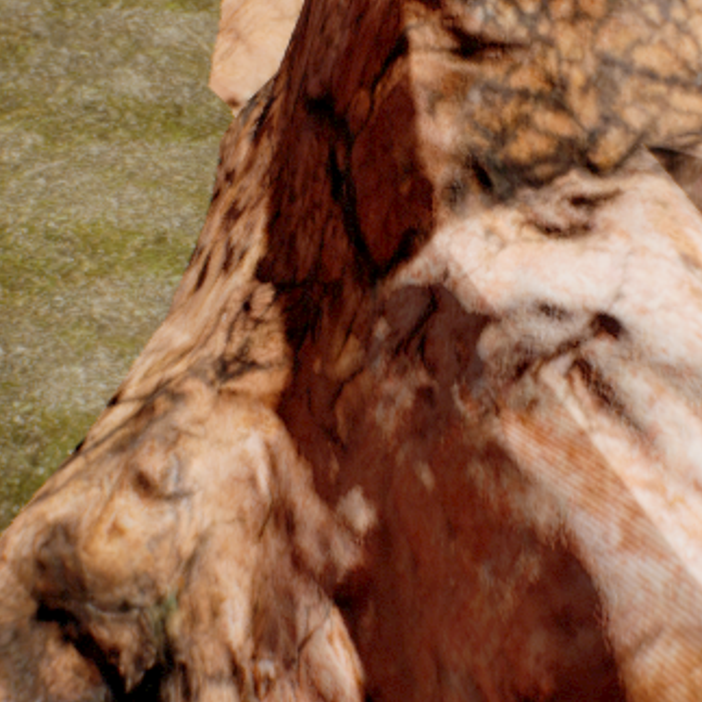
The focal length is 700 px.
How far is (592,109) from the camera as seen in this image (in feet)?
13.5

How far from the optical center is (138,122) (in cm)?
1206

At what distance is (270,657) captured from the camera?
5.94 meters

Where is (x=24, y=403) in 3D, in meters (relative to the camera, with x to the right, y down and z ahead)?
(-4.00, 0.57, 9.26)

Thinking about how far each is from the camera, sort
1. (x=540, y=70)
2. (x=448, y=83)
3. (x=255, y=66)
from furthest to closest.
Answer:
(x=255, y=66) > (x=448, y=83) > (x=540, y=70)

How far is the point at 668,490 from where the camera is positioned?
9.49 ft

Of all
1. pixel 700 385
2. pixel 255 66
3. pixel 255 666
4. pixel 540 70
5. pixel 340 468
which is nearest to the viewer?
pixel 700 385

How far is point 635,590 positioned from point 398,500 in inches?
79.8

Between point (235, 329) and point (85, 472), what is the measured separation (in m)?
2.28

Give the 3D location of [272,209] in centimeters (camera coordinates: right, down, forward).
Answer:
(-84, -161, 773)

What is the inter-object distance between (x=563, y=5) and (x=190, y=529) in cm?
568

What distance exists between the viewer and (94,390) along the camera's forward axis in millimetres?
9254

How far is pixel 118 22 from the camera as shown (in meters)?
12.7

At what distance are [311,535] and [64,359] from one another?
5244 mm

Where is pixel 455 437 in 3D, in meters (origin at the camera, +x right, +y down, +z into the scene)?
(0.64, 0.49, 4.16)

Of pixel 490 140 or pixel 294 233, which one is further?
pixel 294 233

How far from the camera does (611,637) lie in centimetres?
297

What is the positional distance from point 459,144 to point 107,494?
5.15 meters

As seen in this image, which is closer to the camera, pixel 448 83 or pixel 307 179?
pixel 448 83

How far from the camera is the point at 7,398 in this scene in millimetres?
9326

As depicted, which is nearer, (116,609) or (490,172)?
(490,172)

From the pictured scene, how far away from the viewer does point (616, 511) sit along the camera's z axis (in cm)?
304

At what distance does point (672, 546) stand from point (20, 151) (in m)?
11.6
